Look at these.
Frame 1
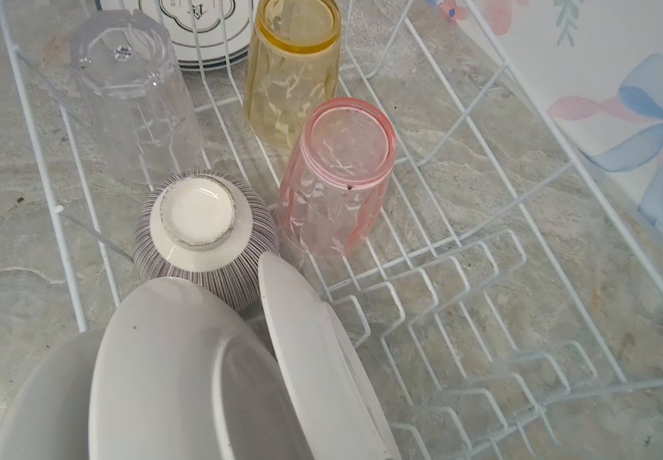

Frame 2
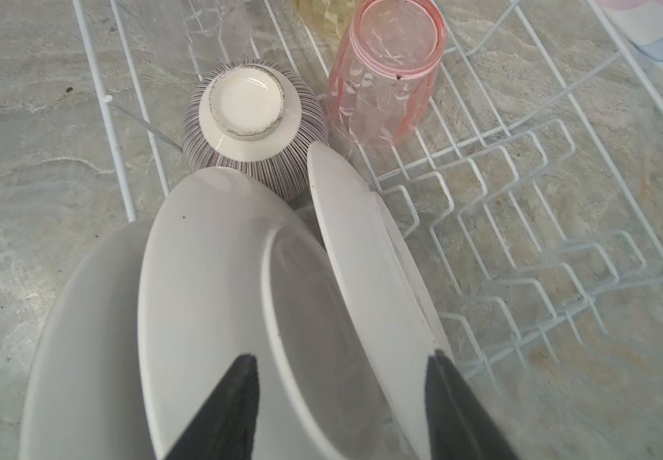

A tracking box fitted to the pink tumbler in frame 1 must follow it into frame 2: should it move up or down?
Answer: up
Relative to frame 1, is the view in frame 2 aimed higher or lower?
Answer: lower
